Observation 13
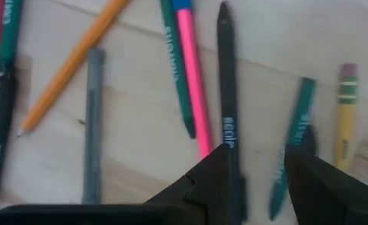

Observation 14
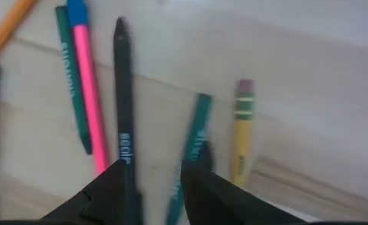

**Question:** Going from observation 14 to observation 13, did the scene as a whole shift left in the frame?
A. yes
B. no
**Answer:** B.

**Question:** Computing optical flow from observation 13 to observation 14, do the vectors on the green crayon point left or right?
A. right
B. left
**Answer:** B.

